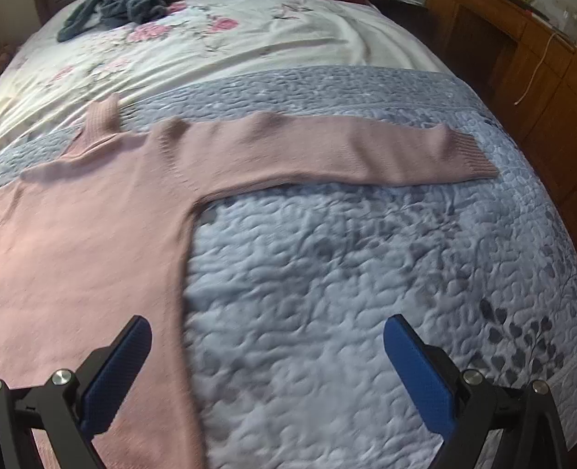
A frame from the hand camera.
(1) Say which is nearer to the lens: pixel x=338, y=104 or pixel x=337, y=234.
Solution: Pixel x=337, y=234
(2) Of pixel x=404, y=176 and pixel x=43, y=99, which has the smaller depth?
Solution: Pixel x=404, y=176
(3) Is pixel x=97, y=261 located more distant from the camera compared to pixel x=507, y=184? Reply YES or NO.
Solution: NO
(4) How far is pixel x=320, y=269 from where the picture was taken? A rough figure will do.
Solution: 28 cm
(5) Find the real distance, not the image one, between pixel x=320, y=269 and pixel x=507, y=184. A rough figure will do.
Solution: 35 cm
